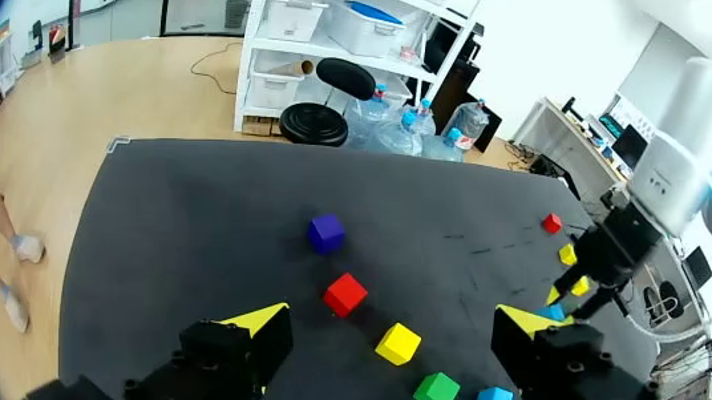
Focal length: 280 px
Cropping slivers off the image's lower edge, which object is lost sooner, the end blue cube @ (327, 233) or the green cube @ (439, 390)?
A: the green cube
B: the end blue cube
A: the green cube
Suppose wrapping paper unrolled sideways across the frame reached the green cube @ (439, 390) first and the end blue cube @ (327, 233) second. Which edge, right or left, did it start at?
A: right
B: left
A: right
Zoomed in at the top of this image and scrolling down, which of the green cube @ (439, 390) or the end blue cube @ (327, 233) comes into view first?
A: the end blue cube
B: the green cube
A: the end blue cube
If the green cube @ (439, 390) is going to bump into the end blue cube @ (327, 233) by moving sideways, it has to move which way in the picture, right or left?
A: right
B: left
B: left
